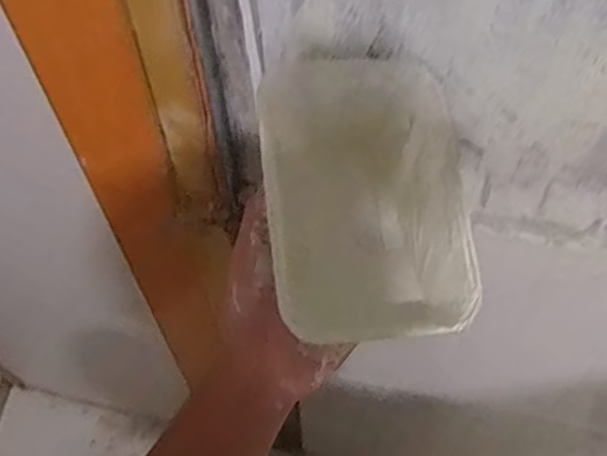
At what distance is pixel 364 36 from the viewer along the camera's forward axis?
419 millimetres

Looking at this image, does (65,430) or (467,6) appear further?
(65,430)

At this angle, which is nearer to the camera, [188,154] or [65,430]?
[188,154]

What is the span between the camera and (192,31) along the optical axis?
1.448 ft

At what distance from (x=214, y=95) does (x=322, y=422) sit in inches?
42.70

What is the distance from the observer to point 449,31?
15.71 inches

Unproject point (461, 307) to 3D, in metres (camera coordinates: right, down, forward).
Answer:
(0.093, 0.046, 0.377)

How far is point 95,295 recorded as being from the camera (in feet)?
5.275

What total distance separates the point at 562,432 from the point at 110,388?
3.694ft

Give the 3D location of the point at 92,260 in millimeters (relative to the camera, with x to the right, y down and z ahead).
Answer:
(-519, 81, 1583)

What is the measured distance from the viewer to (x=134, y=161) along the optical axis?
1.925ft

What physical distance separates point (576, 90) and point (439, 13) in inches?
4.04

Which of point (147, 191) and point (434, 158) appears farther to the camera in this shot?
point (147, 191)

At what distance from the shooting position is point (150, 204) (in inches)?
24.93

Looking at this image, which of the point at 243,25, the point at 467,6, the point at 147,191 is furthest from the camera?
the point at 147,191

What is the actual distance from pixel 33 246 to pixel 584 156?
133.0cm

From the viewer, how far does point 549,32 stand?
380mm

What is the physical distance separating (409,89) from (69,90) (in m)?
0.294

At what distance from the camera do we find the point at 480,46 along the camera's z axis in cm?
40.2

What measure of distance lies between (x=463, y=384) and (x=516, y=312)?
0.433 ft

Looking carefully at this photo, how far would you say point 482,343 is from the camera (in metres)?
0.916

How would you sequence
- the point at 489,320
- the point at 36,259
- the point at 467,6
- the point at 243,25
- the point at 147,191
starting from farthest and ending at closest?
1. the point at 36,259
2. the point at 489,320
3. the point at 147,191
4. the point at 243,25
5. the point at 467,6

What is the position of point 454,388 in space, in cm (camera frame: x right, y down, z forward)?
(21.9, 23.2, 93.0)
